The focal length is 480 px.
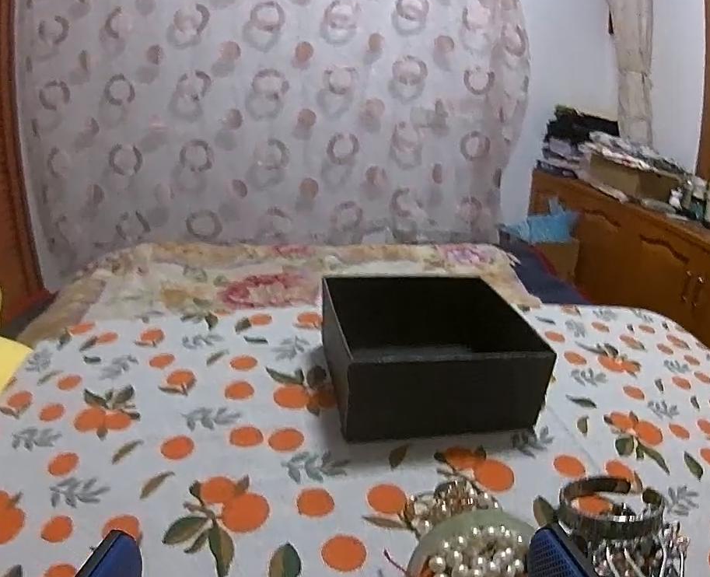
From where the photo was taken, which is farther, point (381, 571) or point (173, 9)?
point (173, 9)

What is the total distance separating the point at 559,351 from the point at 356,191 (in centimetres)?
190.0

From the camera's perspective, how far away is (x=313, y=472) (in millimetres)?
246

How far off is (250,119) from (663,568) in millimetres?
2125

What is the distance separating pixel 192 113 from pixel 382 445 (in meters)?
2.015

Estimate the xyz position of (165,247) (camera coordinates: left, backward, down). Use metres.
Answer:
(0.578, -1.401, -0.145)

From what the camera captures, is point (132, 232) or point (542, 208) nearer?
point (132, 232)

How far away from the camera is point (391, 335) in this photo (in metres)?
0.379

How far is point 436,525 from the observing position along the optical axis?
19.5 cm

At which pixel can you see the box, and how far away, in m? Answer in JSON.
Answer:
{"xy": [435, 365], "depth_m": 0.256}

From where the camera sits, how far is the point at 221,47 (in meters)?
1.856

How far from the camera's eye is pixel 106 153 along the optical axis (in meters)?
1.900

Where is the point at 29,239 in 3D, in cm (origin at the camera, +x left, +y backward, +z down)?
(89.0, -111.4, -18.6)

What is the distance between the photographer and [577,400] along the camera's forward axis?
1.062 feet

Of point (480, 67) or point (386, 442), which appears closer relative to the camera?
point (386, 442)

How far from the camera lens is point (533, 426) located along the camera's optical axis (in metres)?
0.290

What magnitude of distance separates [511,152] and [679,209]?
905 millimetres

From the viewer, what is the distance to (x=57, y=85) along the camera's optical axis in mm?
1720
